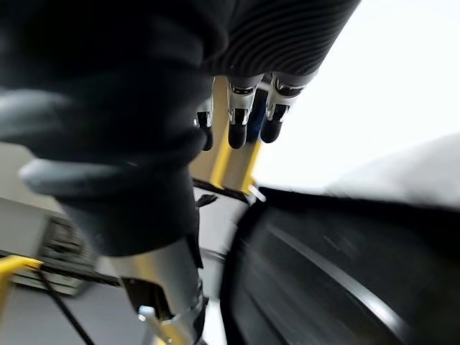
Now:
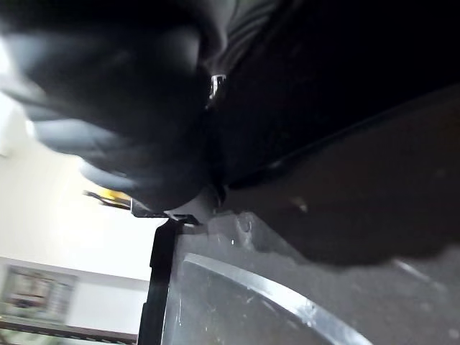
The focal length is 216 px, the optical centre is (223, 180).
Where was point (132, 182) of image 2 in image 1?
moved
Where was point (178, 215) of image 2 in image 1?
on the gripper
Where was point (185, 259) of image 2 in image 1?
hidden
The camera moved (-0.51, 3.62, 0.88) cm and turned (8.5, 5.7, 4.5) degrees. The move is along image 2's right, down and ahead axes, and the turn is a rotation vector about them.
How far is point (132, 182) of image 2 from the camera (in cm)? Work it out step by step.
Match in image 1: it moved, so can't triangulate
Depth ~ 6.8 cm
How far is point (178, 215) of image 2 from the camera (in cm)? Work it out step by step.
Match in image 1: it moves with the camera, so can't triangulate
Depth ~ 9.3 cm
